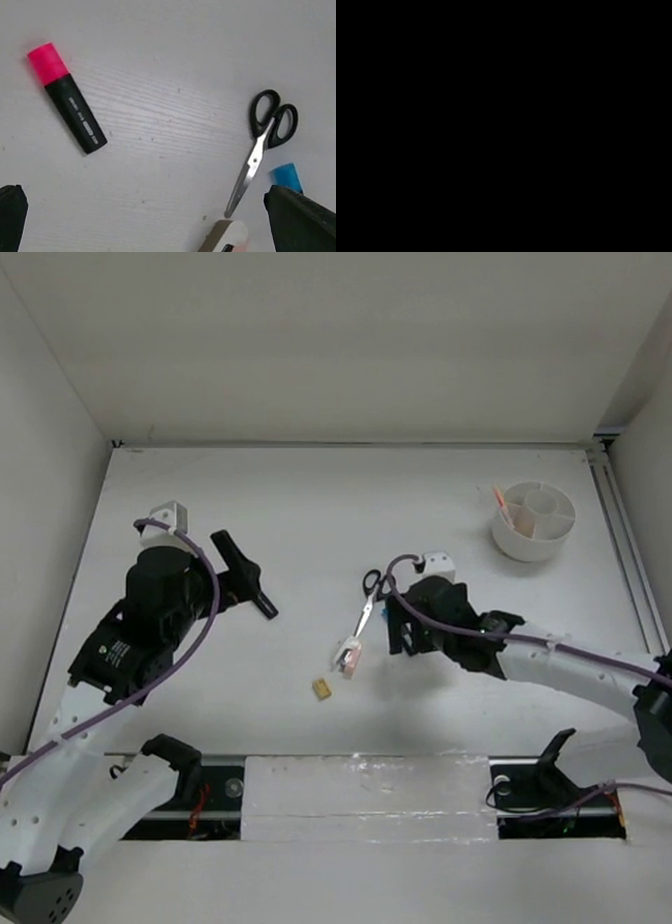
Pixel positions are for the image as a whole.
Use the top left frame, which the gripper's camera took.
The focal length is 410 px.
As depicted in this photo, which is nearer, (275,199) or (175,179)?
(275,199)

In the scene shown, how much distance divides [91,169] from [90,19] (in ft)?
0.483

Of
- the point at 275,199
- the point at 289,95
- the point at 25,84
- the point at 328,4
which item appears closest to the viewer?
the point at 275,199

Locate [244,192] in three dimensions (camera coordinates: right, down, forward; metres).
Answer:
(0.083, 0.073, 0.440)

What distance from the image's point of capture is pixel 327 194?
492 mm

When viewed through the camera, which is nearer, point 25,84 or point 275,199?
point 275,199

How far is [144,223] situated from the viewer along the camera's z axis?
1.272 ft

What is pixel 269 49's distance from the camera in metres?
0.489

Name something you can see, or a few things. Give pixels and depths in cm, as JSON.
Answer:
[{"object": "black-handled scissors", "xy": [263, 142], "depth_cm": 45.7}, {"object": "pink-capped marker", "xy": [67, 97], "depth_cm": 36.1}]

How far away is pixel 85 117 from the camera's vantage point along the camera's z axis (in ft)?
1.204

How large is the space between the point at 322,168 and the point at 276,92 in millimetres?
112

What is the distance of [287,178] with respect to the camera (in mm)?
453

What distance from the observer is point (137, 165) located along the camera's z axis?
1.294 feet

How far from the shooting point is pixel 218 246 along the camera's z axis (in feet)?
1.275

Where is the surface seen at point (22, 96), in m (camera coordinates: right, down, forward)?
(-0.130, -0.026, 0.359)

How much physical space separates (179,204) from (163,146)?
6.1cm

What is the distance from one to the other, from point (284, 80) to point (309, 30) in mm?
83

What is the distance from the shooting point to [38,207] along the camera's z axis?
1.147ft
